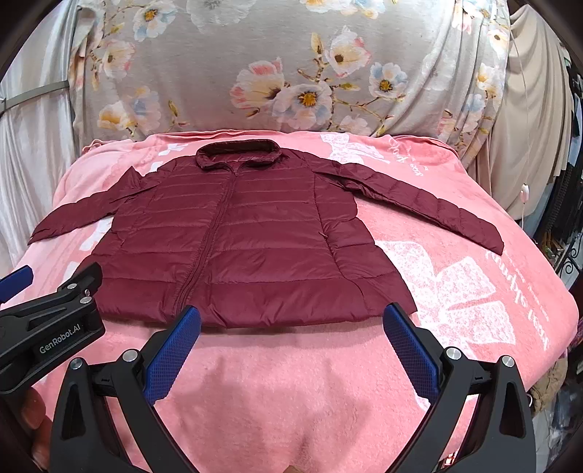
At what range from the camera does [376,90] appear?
2.117 feet

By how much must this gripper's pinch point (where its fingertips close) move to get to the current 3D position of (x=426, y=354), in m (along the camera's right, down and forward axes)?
(0.049, 0.005, -0.064)

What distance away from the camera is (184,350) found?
0.279 feet

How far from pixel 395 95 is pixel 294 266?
80.8 centimetres

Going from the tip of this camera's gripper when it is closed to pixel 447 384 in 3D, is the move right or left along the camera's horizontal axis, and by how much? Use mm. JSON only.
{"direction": "right", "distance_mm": 48}

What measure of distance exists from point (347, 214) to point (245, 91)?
0.560 metres

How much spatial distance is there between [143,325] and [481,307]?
0.439 meters

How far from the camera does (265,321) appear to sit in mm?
194

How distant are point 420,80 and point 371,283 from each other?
0.857 m

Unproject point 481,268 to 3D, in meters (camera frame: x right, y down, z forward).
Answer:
(0.323, 0.042, 0.284)

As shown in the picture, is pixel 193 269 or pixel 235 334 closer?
pixel 235 334

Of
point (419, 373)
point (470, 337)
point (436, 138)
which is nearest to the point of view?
point (419, 373)

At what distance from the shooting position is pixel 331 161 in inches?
21.43

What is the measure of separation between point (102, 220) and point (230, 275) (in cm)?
38.7

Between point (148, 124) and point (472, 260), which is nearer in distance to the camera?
point (472, 260)

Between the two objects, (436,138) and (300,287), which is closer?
(300,287)

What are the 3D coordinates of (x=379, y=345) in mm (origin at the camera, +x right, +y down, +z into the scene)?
(89, 103, 201)

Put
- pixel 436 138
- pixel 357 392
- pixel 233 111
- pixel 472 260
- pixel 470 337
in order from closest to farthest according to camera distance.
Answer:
pixel 357 392, pixel 470 337, pixel 472 260, pixel 233 111, pixel 436 138

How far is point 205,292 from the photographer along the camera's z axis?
0.718 feet

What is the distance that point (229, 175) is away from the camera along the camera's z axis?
1.644 feet

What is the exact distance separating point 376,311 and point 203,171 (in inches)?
20.15

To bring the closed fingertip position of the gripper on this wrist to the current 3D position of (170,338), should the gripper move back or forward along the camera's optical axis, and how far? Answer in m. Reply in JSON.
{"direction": "back", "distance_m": 0.053}

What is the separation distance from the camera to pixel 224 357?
0.630 feet

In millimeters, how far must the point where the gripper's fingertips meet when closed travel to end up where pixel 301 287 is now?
98

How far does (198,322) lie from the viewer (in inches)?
4.07

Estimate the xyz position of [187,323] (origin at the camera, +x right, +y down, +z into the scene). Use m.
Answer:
(-0.049, 0.037, 0.091)

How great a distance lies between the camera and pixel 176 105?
59.9 centimetres
